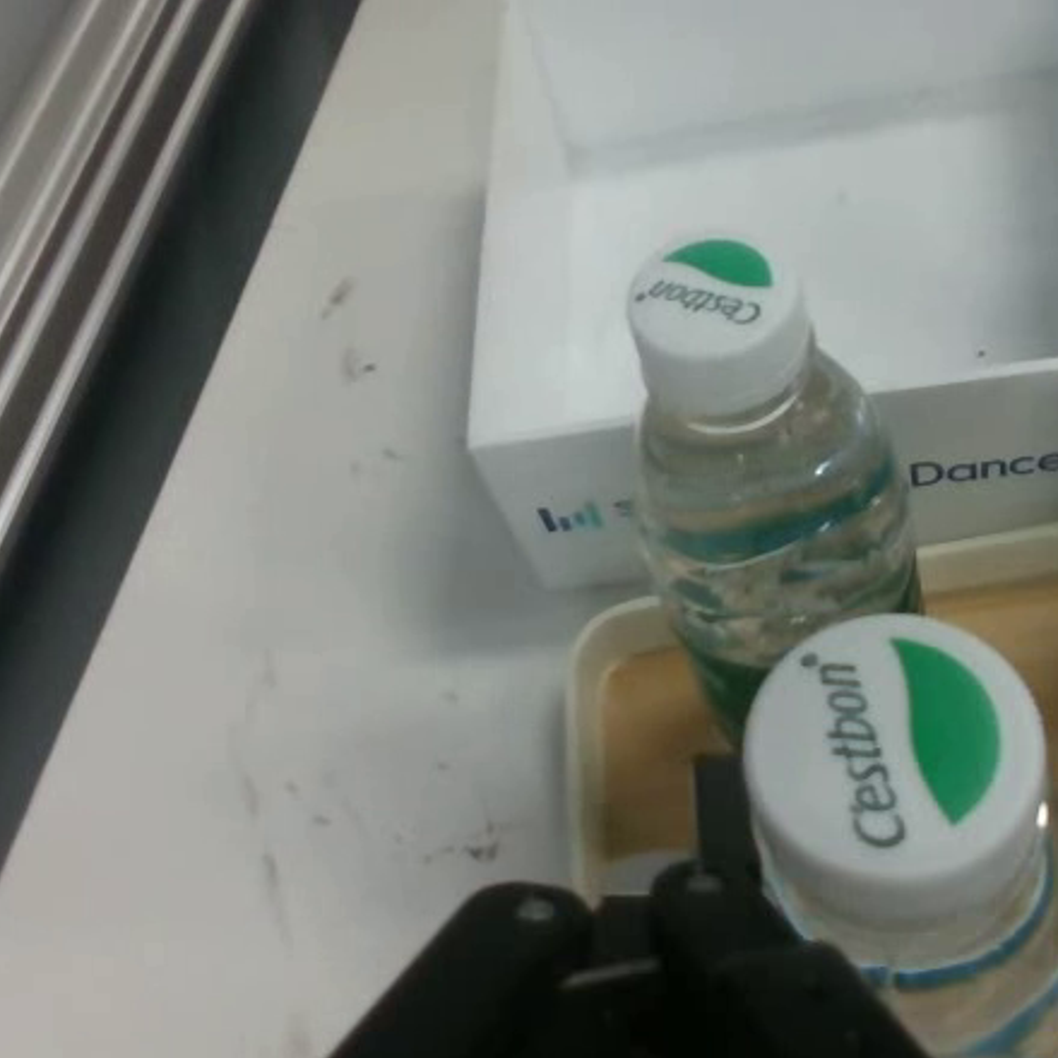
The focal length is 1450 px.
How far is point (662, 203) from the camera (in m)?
0.535
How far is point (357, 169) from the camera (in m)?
0.588
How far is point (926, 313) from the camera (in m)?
0.481
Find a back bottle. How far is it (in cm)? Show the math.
Location: (763, 498)
Opposite edges: (635, 526), (879, 418)
Size in pixels = √((879 - 635)² + (526 - 418)²) = 267 px
True size ≈ 5.6 cm
Depth = focal length × true size / size in pixels = 1450 × 5.6 / 267 = 30.4 cm
